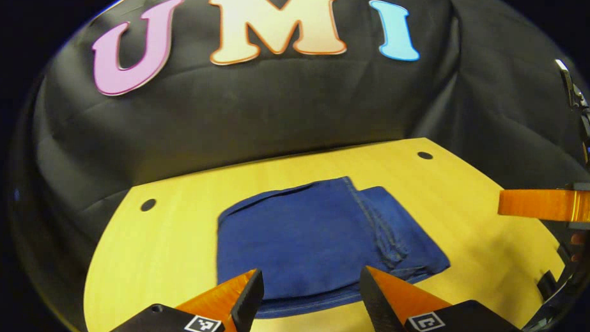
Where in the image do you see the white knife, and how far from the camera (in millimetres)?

I don't see a white knife.

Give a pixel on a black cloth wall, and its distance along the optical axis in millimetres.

(258, 114), 506mm

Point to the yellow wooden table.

(475, 237)

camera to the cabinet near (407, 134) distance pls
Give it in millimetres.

I can't see the cabinet here.

